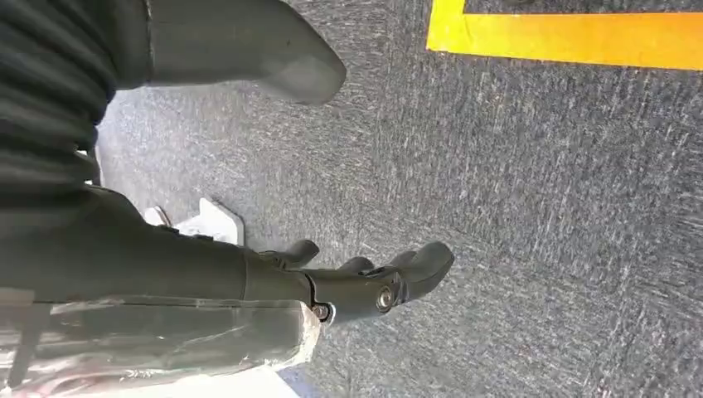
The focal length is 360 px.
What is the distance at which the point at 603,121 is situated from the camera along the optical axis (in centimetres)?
47.3

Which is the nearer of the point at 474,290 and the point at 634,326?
the point at 634,326

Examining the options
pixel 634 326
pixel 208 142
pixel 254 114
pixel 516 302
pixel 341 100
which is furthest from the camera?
pixel 208 142

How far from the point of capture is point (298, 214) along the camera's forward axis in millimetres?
980

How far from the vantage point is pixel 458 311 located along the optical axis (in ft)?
2.280

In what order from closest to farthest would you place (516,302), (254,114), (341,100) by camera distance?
(516,302) < (341,100) < (254,114)

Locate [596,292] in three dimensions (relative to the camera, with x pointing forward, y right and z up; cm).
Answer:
(52.2, 35.9, -13.3)

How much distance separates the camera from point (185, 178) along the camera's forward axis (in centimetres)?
146.3

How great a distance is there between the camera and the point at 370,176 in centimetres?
77.7

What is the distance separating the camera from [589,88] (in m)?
0.476

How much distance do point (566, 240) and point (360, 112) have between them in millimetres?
451

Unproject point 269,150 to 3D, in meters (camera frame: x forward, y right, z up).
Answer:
(1.012, -0.234, 0.144)

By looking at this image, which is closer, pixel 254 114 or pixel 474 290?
pixel 474 290

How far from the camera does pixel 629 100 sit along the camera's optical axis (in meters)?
0.450

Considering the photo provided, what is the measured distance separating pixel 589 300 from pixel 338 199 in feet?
1.744

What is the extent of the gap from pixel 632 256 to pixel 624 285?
1.78 inches

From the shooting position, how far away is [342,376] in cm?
100.3

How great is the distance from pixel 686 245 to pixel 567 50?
0.290m

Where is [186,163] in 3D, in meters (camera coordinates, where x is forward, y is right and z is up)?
(1.416, -0.654, 0.150)

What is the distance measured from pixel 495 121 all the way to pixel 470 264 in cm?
25.9

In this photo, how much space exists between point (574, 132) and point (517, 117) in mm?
81

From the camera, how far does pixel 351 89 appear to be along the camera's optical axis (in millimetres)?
760

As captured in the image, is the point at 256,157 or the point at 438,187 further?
the point at 256,157
